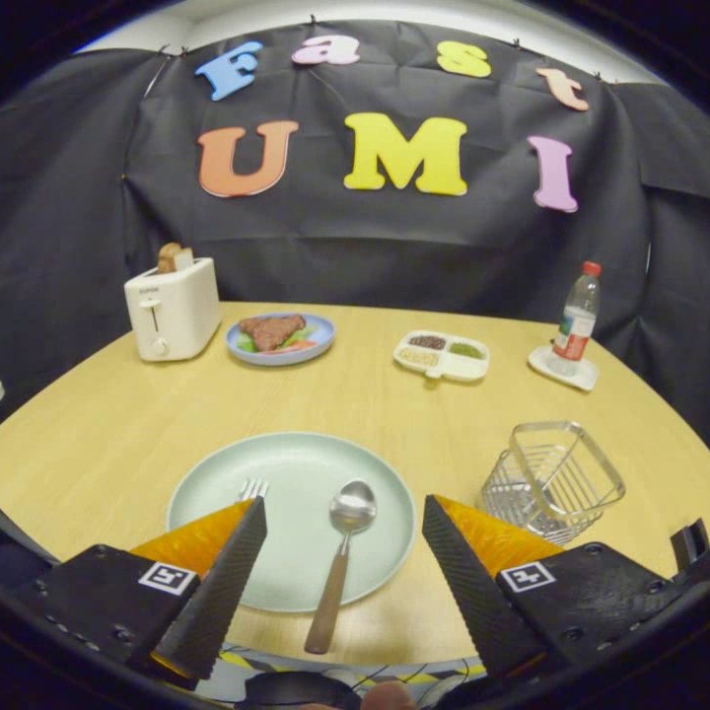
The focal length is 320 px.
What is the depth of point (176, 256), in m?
0.463
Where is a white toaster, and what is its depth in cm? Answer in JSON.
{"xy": [173, 311], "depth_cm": 43.2}
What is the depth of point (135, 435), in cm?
31.2
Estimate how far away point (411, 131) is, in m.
0.646
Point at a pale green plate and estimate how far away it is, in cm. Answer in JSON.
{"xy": [294, 463], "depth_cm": 28.6}
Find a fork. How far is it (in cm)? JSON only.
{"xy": [252, 489], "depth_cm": 25.5}
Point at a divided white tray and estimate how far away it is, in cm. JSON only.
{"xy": [443, 355], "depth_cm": 51.2}
